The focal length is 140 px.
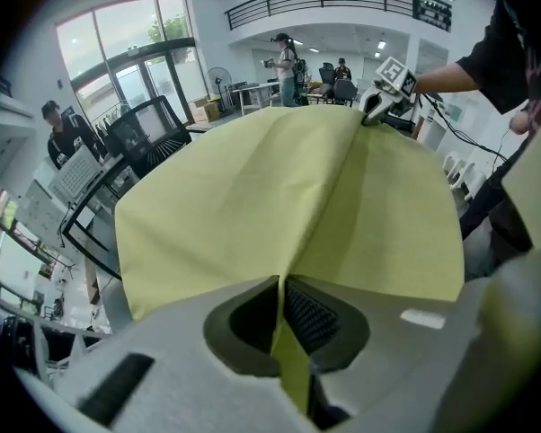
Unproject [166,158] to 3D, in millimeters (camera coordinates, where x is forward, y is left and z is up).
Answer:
(812, 762, 413)

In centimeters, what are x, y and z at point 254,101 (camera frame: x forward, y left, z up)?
(392.2, 60.3, 406.2)

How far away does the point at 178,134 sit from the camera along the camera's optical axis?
0.80m

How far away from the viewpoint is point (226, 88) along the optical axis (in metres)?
3.08

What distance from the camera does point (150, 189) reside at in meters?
0.25

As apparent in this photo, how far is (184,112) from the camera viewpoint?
9.933ft

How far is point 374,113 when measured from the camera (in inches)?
9.50

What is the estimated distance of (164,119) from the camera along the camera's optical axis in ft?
2.28

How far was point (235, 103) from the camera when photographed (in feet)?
11.54

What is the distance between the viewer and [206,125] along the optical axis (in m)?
3.03

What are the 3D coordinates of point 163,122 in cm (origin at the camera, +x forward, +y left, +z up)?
(70.1, 77.2, 65.4)

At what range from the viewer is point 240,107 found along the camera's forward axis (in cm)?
357.7
